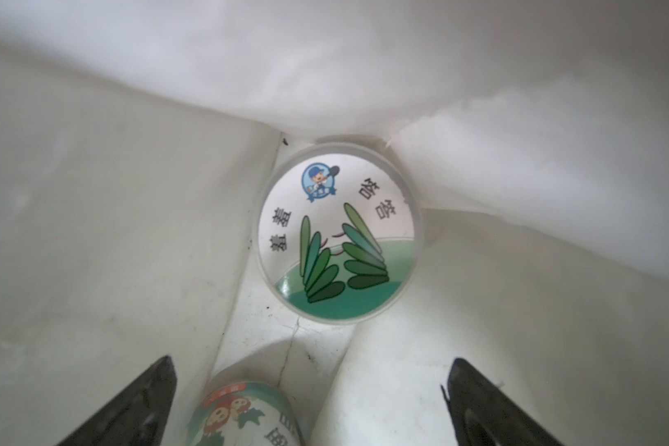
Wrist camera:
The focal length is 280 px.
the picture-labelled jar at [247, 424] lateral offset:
left 4.0 cm
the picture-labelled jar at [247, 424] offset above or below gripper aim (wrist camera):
down 8.9 cm
